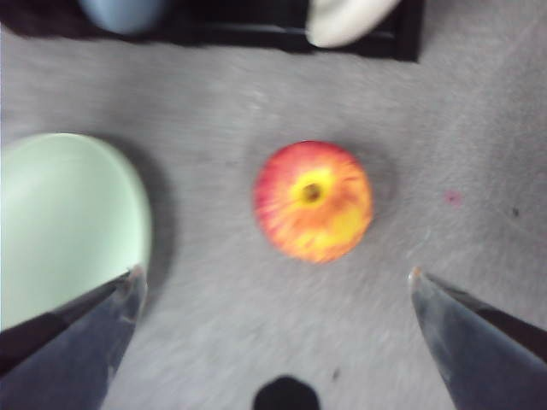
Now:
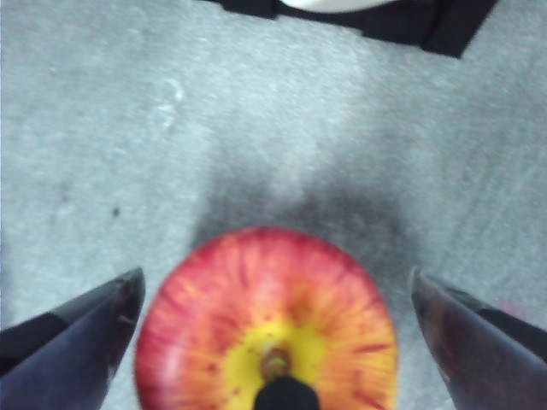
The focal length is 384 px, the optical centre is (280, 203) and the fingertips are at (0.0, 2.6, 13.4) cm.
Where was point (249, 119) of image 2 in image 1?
[301, 108]
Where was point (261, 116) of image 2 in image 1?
[308, 106]
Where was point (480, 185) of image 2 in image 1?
[431, 129]
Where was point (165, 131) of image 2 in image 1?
[256, 119]
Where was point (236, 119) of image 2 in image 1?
[294, 109]
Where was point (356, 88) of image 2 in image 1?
[359, 85]
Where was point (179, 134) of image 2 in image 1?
[264, 120]
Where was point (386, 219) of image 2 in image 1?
[378, 152]
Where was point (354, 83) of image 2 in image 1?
[357, 82]
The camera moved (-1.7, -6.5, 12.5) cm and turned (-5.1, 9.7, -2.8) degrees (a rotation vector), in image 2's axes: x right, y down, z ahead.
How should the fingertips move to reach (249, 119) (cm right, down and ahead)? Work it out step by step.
Match in image 1: (301, 108)
Lens distortion: small
Without the rotation = (301, 108) rotated by (5.1, -9.7, 2.8) degrees = (241, 70)
Disparity in y = 70 - 119 = -49 px
Pixels from centre = 70 - 203 = -133 px
Depth = (focal length · move down - pixels from centre · move ahead) / disparity = (384 · (-6.5) - (-133) · 12.5) / (-49) = (-2496 - (-1662.5)) / (-49) = -833.5 / (-49) = 17.0 cm
Right of the camera = (x - centre x) · depth / focal length = (249 - 280) · 17.0 / 384 = -1.4 cm
Down from the camera = (y - centre y) · depth / focal length = (119 - 203) · 17.0 / 384 = -3.7 cm
Offset = (right, down, depth) - fingertips = (-1.4, -3.7, 17.0) - (0.0, 2.6, 13.4) = (-1.4, -6.3, 3.6) cm
If I closed now, would that point be between the fingertips? no
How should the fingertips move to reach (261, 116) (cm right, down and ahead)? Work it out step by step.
Match in image 1: (308, 106)
Lens distortion: small
Without the rotation = (308, 106) rotated by (5.1, -9.7, 2.8) degrees = (248, 68)
Disparity in y = 68 - 116 = -48 px
Pixels from centre = 68 - 203 = -135 px
Depth = (focal length · move down - pixels from centre · move ahead) / disparity = (384 · (-6.5) - (-135) · 12.5) / (-48) = (-2496 - (-1687.5)) / (-48) = -808.5 / (-48) = 16.8 cm
Right of the camera = (x - centre x) · depth / focal length = (261 - 280) · 16.8 / 384 = -0.8 cm
Down from the camera = (y - centre y) · depth / focal length = (116 - 203) · 16.8 / 384 = -3.8 cm
Offset = (right, down, depth) - fingertips = (-0.8, -3.8, 16.8) - (0.0, 2.6, 13.4) = (-0.8, -6.4, 3.4) cm
If I closed now, would that point be between the fingertips? no
